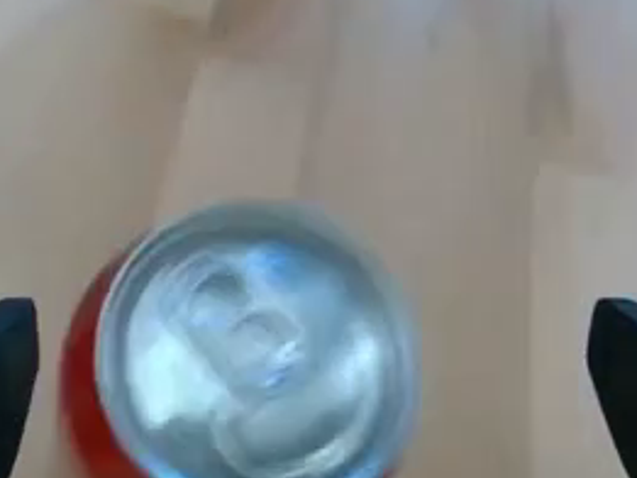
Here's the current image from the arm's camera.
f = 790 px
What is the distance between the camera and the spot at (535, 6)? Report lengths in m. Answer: It's 0.374 metres away.
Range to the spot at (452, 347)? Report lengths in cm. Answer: The camera is 28.3 centimetres from the spot at (452, 347).
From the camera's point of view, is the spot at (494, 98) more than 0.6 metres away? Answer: No.
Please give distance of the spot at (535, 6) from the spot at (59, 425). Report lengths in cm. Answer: Roughly 28.1 centimetres in a straight line.
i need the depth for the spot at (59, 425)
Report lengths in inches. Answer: Roughly 9.1 inches from the viewpoint.
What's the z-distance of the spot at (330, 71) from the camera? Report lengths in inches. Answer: It's about 12.6 inches away.
